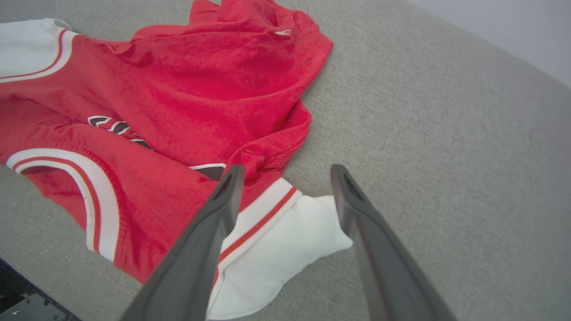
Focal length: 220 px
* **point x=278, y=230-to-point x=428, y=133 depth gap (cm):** 7.4
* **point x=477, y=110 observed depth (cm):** 23.8
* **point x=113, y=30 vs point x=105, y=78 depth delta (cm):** 4.2
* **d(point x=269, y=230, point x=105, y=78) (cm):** 19.0
